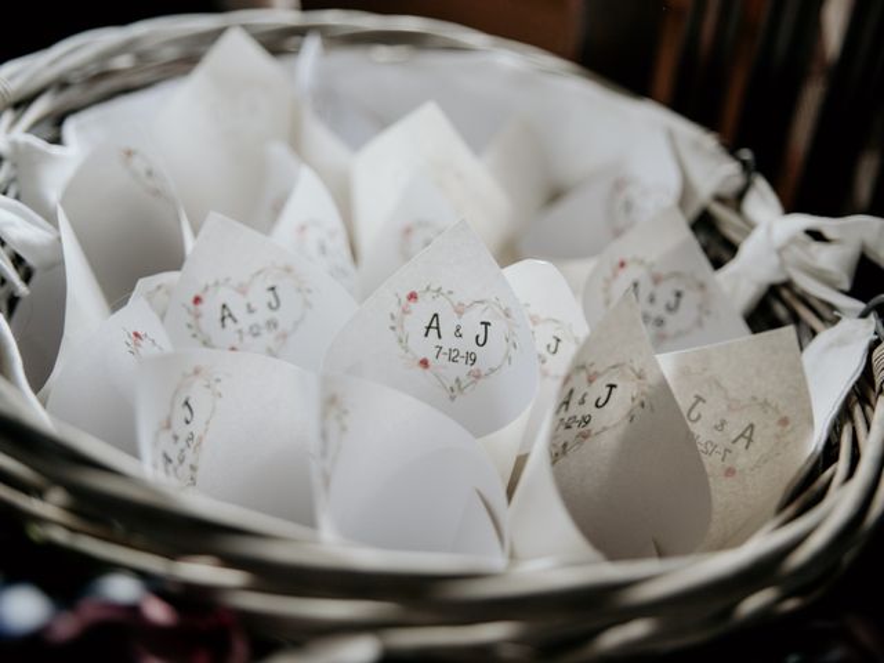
[INFO] true width of the cream colored paper at (618, 453): 64mm
